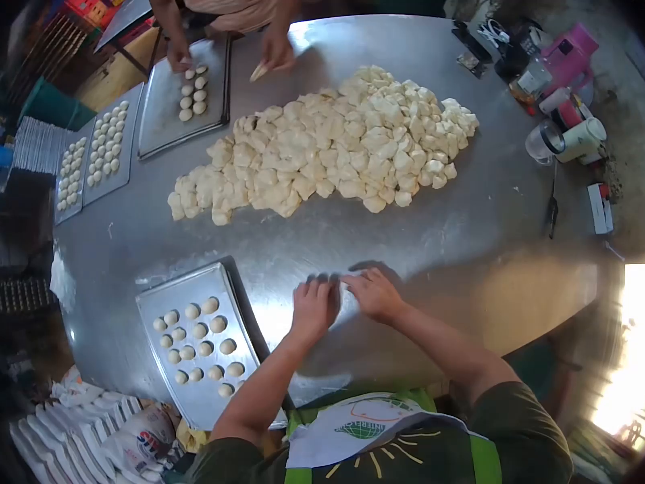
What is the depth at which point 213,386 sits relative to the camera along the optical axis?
526 mm

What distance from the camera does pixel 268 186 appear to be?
21.26 inches

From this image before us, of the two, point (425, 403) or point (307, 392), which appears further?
point (307, 392)

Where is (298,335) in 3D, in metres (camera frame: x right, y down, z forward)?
(-0.048, 0.191, 0.480)

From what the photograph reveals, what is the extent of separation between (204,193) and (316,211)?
0.924 feet

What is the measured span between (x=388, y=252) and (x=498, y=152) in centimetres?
46.6

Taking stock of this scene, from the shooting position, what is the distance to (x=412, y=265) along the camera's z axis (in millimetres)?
555

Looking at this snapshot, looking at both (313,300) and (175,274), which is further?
(175,274)

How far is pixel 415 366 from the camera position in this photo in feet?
1.709

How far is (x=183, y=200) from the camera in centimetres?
55.1

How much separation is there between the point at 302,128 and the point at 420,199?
32.1 cm

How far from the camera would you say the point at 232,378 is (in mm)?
524

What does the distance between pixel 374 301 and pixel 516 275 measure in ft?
1.375

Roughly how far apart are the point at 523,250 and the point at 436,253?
28.2cm

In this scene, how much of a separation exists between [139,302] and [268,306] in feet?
1.296

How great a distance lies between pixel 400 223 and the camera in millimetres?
562

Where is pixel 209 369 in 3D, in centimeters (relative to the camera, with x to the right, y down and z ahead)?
(-29.3, 32.9, 53.1)

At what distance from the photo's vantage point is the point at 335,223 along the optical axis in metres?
0.565

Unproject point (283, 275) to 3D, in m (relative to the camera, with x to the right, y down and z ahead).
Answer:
(-0.090, 0.078, 0.562)

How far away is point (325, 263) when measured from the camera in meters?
0.563

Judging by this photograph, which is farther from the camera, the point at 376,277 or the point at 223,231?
the point at 223,231
